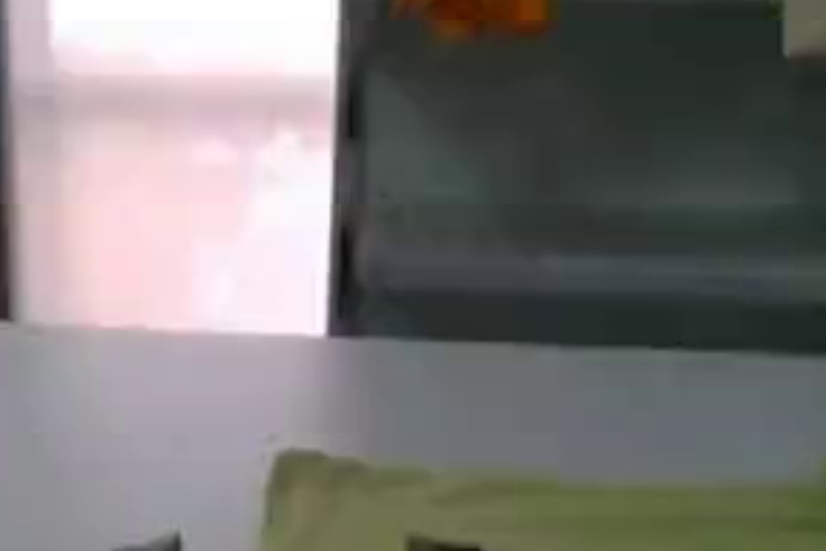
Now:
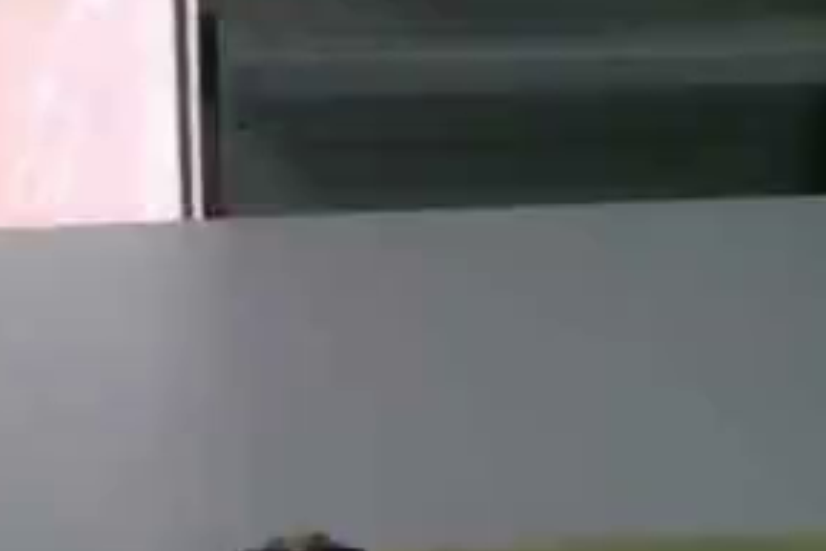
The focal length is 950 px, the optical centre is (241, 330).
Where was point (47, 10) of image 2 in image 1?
[232, 215]
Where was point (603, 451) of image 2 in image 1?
[504, 445]
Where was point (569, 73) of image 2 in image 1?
[635, 283]
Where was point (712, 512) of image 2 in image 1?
[548, 469]
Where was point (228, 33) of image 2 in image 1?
[366, 237]
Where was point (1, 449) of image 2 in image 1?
[193, 417]
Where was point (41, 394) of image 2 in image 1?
[215, 400]
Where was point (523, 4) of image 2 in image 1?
[612, 230]
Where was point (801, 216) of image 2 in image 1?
[701, 361]
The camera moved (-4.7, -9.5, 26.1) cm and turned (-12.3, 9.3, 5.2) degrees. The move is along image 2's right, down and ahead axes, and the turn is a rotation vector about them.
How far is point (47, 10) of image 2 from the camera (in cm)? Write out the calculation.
In image 1: (232, 215)
Lens distortion: small
With the camera's turn undone = (232, 215) rotated by (12.3, -9.3, -5.2) degrees = (50, 4)
Parallax in y = 4 - 10 = -6 px, too small to triangulate
Depth by eye ~ 144.7 cm
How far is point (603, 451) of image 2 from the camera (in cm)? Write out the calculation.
In image 1: (504, 445)
Lens distortion: small
With the camera's turn undone = (504, 445) rotated by (12.3, -9.3, -5.2) degrees = (343, 223)
Parallax in x = 343 - 603 = -260 px
Pixels from centre = 343 - 241 = 102 px
Depth = (focal length * move right - pixels from centre * move ahead) / parallax = (950 * (-4.7) - 102 * 26.1) / (-260) = (-4465 - 2662.2) / (-260) = -7127.2 / (-260) = 27.4 cm
